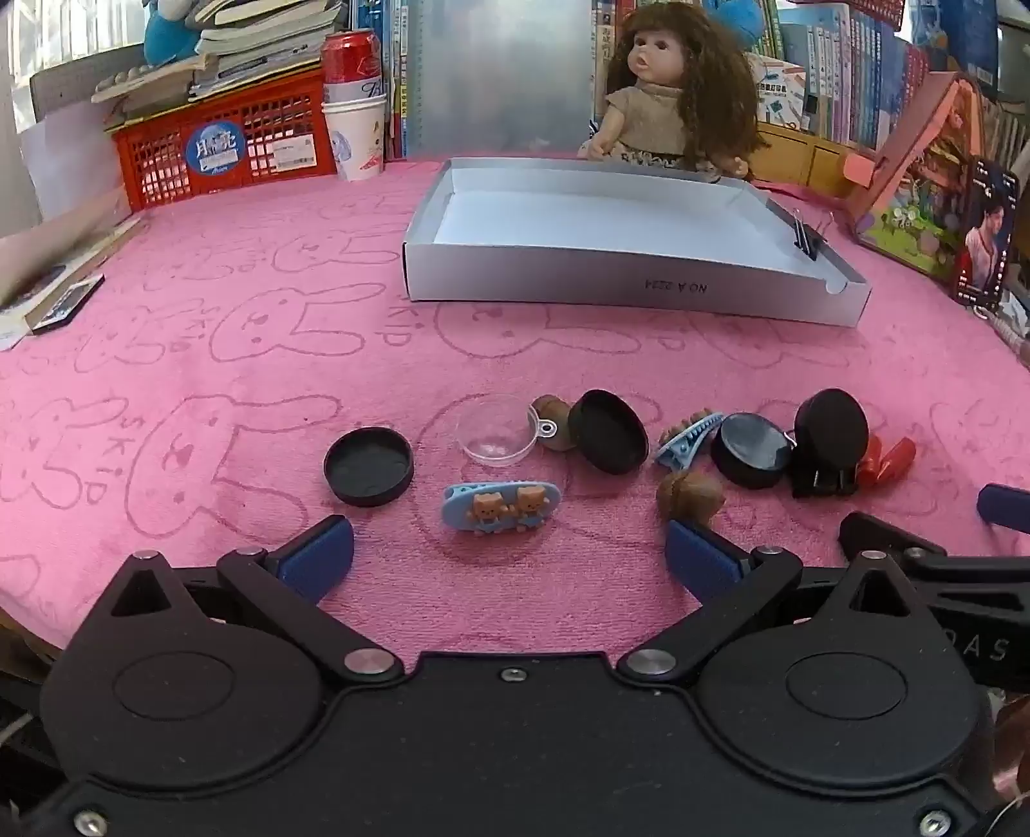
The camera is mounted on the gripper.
<question>in this photo, which way does the dark round lid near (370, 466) have to slide to end up at the pink rabbit-print cloth near (177, 422): right or left?</question>
<answer>left</answer>
<question>Along the horizontal axis of the image, is the grey box near (499, 230) left or right of the pink rabbit-print cloth near (177, 422)?</question>
<answer>right</answer>
<question>Taking the blue bear clip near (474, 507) as the fixed target, in which direction, right or left, must the pink rabbit-print cloth near (177, 422) travel within the frame?</question>
<answer>right</answer>
